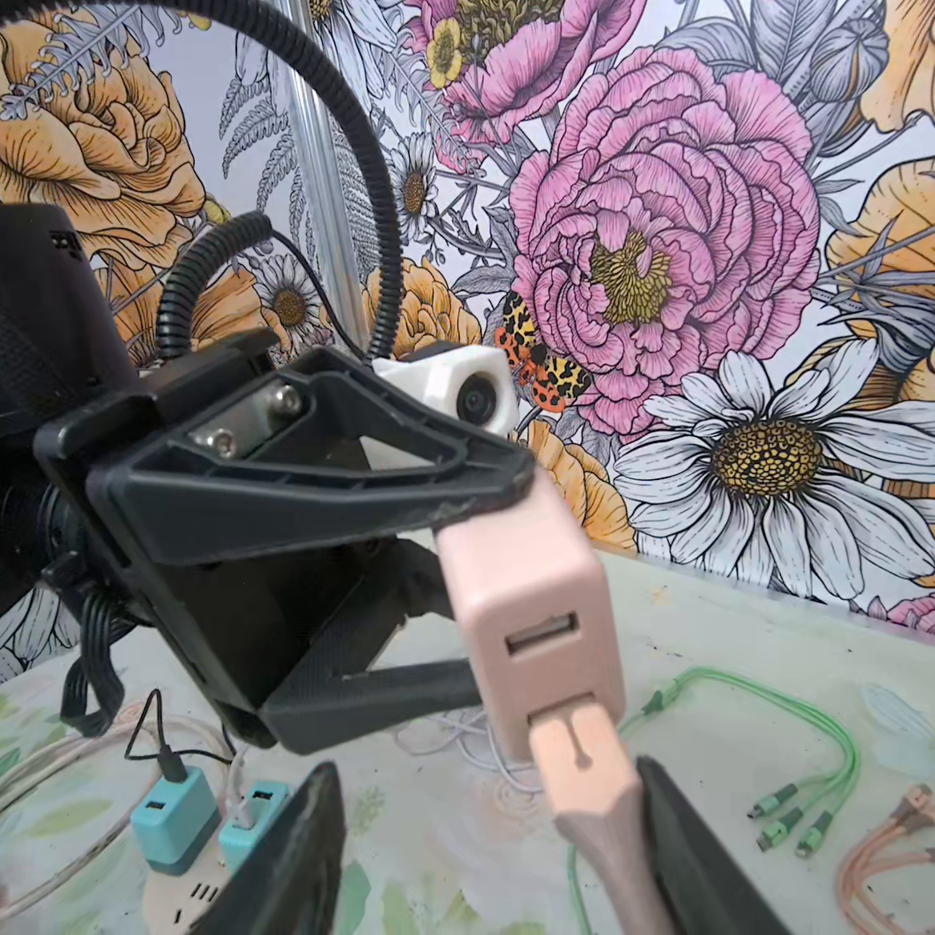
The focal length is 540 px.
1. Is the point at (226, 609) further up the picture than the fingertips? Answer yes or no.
Yes
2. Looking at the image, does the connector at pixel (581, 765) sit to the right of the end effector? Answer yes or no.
Yes
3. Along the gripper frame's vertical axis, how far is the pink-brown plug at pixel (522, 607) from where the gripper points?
3.1 centimeters up
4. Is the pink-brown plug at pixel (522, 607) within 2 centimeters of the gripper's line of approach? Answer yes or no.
No
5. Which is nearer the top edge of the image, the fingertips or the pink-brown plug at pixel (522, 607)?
The pink-brown plug at pixel (522, 607)
